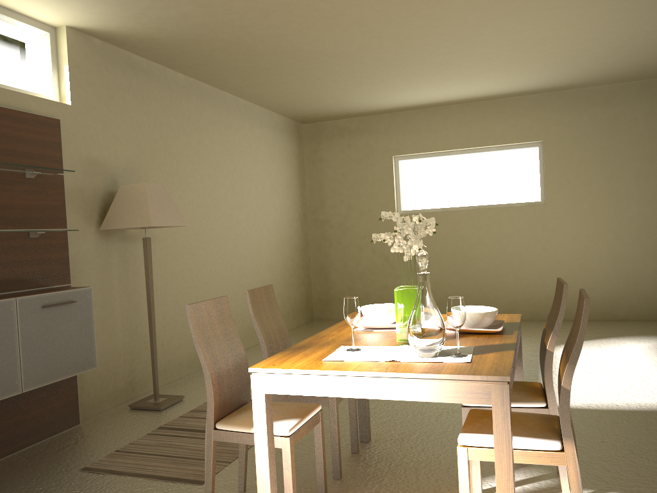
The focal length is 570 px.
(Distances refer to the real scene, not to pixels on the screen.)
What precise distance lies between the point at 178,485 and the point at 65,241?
205 centimetres

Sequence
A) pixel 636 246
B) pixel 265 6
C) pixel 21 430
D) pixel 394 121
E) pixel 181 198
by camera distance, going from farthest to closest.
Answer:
pixel 394 121 → pixel 636 246 → pixel 181 198 → pixel 265 6 → pixel 21 430

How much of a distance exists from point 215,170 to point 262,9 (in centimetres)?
234

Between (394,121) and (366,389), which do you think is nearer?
(366,389)

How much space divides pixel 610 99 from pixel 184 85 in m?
5.23

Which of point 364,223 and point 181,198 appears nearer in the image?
point 181,198

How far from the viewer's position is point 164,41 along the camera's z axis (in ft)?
15.7

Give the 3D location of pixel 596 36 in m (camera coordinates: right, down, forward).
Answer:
(2.48, -1.94, 5.27)

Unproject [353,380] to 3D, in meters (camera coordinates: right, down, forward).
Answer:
(0.09, 0.50, 2.13)

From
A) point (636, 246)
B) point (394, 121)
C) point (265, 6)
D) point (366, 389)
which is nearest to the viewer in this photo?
point (366, 389)

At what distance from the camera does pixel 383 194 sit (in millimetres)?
8263

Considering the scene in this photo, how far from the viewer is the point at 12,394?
130 inches

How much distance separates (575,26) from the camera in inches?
196

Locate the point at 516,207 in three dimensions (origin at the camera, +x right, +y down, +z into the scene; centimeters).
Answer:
(253, -53, 763)

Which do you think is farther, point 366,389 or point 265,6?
point 265,6

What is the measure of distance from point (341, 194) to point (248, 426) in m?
6.18

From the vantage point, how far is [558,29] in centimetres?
501

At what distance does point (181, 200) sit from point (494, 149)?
14.5ft

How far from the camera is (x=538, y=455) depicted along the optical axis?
7.08 ft

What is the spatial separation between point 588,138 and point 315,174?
12.4 ft

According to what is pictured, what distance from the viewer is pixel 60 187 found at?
4.15 meters

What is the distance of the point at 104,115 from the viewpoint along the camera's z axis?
466cm

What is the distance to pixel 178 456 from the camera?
11.4 ft
